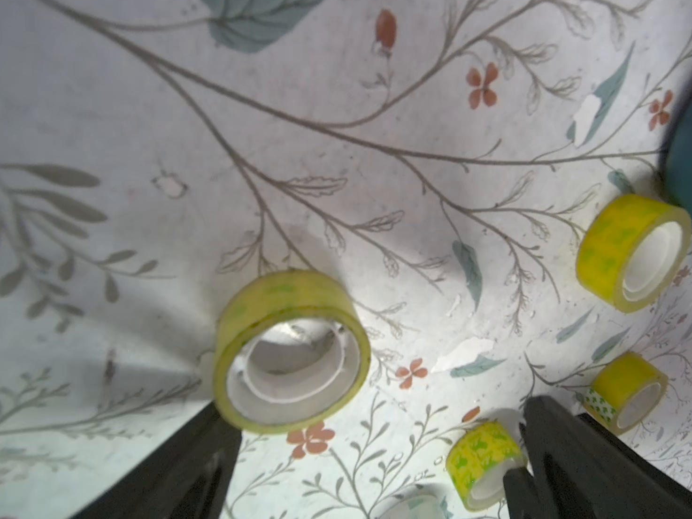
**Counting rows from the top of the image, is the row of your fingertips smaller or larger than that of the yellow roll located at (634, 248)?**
larger

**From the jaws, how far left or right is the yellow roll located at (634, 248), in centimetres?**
9.9cm right

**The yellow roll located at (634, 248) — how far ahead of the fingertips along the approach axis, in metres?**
0.050m

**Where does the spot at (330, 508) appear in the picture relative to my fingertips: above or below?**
below

